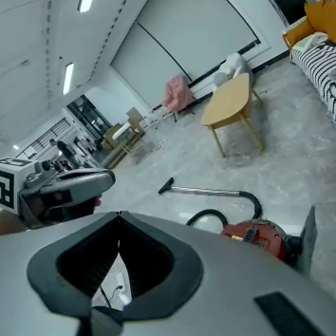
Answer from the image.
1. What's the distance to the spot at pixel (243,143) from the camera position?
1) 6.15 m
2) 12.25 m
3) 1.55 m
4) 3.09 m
3) 1.55 m
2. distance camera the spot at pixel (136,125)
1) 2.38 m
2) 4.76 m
2) 4.76 m
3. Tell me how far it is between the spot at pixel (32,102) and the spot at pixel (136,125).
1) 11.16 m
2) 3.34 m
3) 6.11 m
2) 3.34 m
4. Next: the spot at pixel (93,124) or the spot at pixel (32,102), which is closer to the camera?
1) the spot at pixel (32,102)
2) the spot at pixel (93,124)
1) the spot at pixel (32,102)
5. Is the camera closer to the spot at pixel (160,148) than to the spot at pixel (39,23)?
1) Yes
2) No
2) No
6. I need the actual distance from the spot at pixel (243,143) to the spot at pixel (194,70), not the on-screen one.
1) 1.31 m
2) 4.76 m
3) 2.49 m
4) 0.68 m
3) 2.49 m
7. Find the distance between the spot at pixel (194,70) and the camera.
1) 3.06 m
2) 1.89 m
1) 3.06 m
